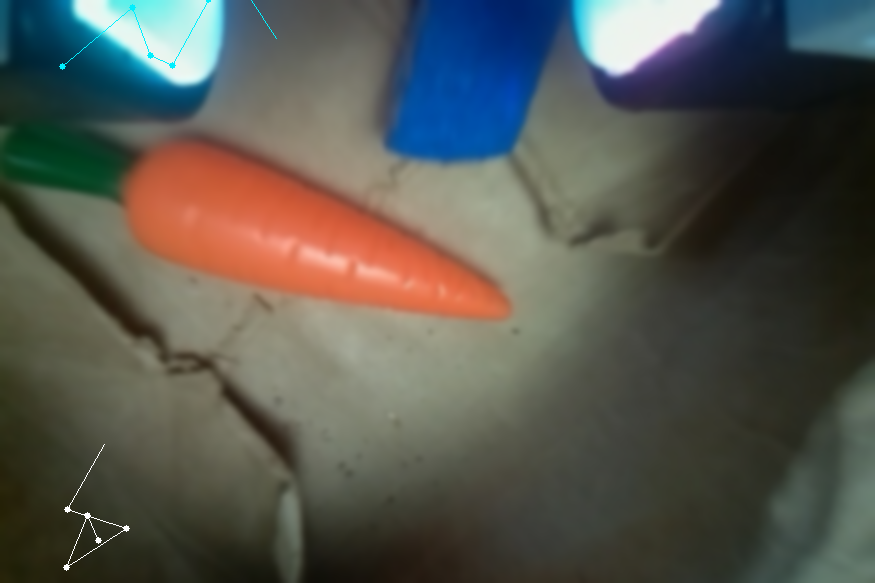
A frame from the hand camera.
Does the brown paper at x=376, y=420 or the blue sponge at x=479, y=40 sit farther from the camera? the brown paper
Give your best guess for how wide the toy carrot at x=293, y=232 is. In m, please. 0.027 meters
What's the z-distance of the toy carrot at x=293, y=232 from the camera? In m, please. 0.114 meters
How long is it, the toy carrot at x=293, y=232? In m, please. 0.122 meters
